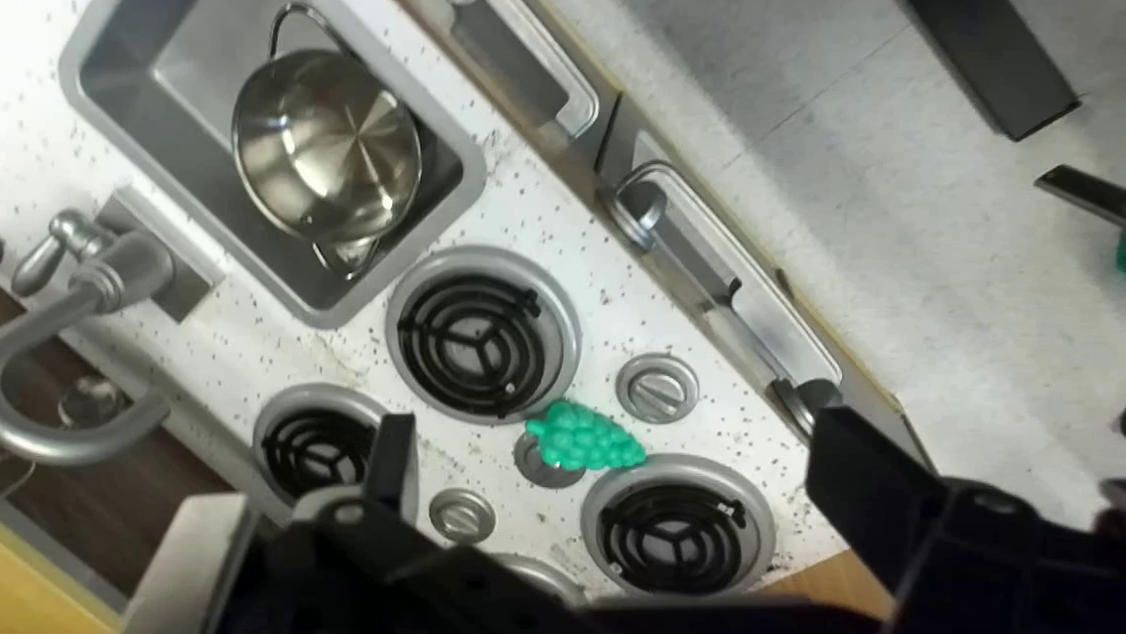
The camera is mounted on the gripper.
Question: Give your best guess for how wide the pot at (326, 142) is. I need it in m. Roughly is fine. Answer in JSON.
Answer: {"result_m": 0.13}

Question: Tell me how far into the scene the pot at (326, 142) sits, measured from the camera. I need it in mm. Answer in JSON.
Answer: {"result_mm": 481}

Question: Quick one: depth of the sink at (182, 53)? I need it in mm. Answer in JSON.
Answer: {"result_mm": 518}

